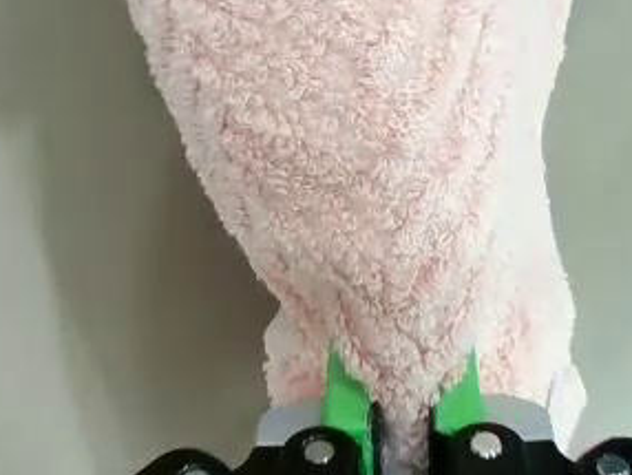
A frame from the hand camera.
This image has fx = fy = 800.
> point x=432, y=120 vs point x=224, y=363, which is further away
Point x=224, y=363
> depth from camera for point x=595, y=175
0.39 meters
> Could you estimate how far point x=409, y=343 is from the camera?
0.12 meters
> what depth is point x=392, y=127 at
0.11 meters
> Point x=56, y=74 — depth?
0.20 meters
> What's the depth of point x=51, y=186 in this frame?
0.21 meters
